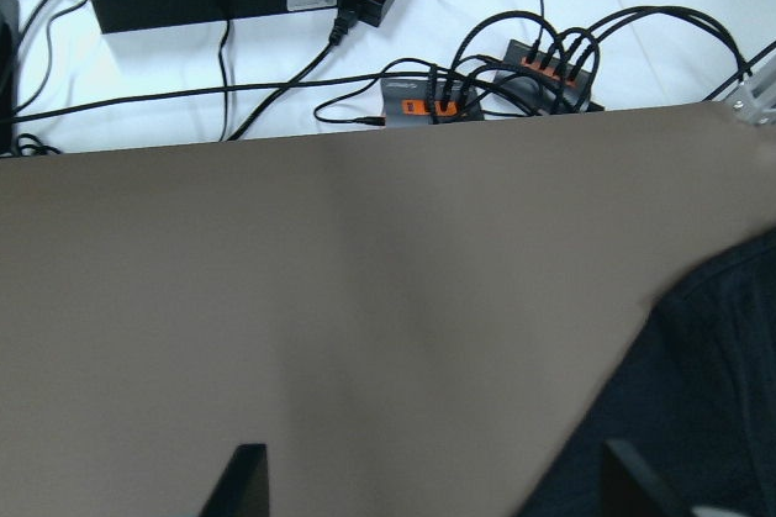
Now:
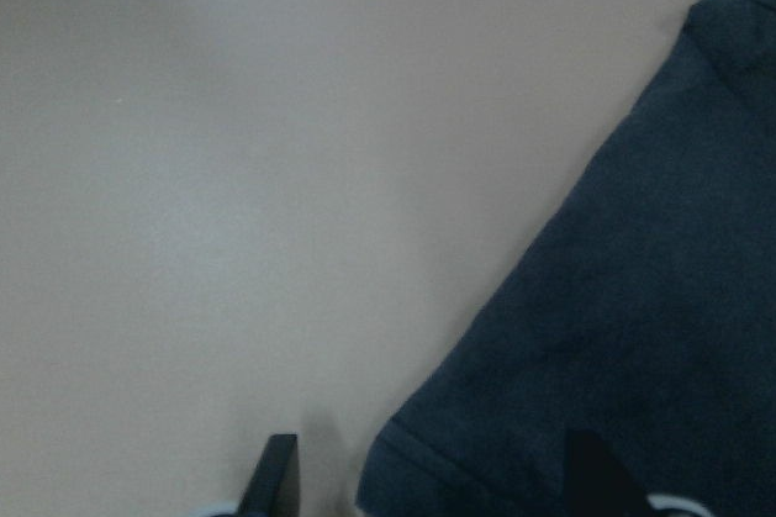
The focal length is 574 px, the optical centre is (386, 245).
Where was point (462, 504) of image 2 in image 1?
out of view
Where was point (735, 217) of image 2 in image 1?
out of view
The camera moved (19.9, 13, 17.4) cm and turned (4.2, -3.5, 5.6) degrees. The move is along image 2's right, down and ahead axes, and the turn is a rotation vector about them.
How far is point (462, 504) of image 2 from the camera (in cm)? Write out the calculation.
In image 1: out of view, so can't triangulate
Depth ≈ 16.7 cm
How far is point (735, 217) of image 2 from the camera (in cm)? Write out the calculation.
In image 1: out of view, so can't triangulate
Depth ≈ 20.6 cm
